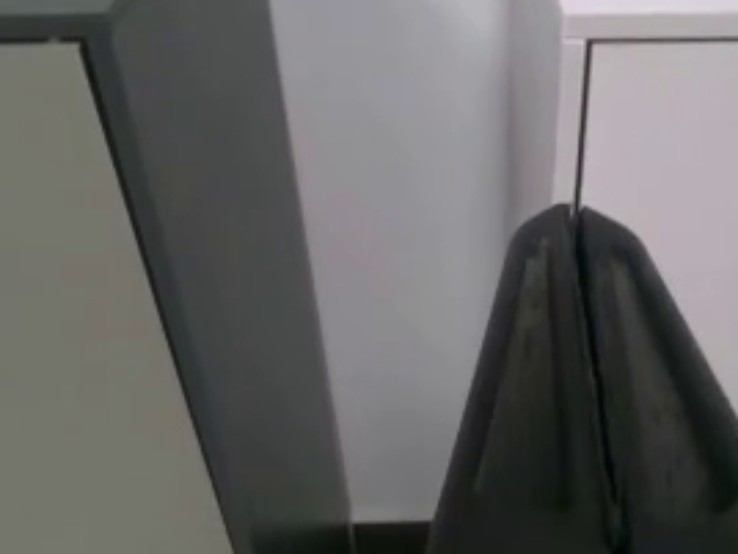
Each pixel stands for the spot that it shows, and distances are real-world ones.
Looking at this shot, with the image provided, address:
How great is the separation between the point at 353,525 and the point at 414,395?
0.173m

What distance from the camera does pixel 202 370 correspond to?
41.6 centimetres

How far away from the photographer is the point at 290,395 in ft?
1.969

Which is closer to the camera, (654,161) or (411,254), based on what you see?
(654,161)

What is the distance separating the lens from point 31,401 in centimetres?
42.8

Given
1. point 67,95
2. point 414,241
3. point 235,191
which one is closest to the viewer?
point 67,95

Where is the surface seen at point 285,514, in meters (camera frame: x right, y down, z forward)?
(-0.051, 0.148, 0.579)

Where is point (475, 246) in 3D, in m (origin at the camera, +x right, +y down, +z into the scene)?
(0.079, -0.023, 0.664)

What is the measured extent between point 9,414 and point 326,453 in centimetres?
32.9

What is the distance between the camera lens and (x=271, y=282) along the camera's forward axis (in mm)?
550

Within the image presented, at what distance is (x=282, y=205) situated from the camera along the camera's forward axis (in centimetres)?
59.0

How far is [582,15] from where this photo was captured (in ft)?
1.070

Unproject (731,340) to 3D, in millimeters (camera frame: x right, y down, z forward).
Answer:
(174, 30, 414)

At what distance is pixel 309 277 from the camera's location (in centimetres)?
67.1

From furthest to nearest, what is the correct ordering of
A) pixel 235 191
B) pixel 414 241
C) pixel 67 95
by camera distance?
pixel 414 241, pixel 235 191, pixel 67 95

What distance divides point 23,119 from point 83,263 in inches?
2.49

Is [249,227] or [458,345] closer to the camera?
[249,227]

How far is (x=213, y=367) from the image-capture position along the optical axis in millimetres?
435

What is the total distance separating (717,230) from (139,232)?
0.239 meters

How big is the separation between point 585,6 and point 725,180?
0.316 ft

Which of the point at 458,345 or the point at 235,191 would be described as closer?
the point at 235,191

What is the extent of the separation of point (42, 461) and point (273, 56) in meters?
0.273

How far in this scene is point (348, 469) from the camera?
32.83 inches
